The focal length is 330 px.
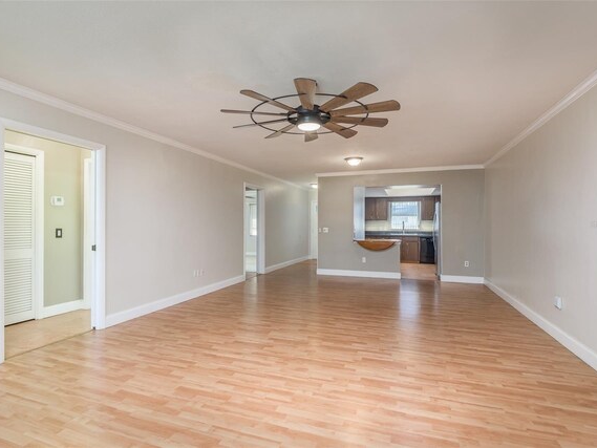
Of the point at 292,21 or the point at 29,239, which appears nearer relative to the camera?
the point at 292,21

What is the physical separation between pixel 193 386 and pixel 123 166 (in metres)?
2.87

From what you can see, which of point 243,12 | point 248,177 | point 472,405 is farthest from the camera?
point 248,177

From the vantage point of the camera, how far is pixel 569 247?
3.25m

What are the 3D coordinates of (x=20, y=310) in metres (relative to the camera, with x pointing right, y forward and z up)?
(-3.51, 4.03, -1.08)

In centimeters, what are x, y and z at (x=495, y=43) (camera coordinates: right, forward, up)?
(132, 220, 121)

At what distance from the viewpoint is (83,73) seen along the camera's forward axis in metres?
2.62

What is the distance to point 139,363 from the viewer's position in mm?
2835

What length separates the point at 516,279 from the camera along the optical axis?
4.78 metres

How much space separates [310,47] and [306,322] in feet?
10.0

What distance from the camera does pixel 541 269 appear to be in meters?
3.89

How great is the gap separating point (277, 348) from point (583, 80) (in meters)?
3.60

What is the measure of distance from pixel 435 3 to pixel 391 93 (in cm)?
125

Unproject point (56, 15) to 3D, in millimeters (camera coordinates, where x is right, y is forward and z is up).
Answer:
(-1420, 1873, 1222)

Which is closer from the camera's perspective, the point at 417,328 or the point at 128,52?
the point at 128,52

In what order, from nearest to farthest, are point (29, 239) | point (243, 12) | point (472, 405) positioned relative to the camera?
point (243, 12)
point (472, 405)
point (29, 239)

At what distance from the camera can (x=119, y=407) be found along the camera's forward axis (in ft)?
7.05

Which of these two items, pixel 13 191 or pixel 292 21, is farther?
pixel 13 191

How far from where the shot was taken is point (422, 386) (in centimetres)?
247

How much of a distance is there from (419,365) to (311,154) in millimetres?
3858

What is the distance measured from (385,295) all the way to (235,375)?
142 inches

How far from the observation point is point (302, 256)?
34.5 ft

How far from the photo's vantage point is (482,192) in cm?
682
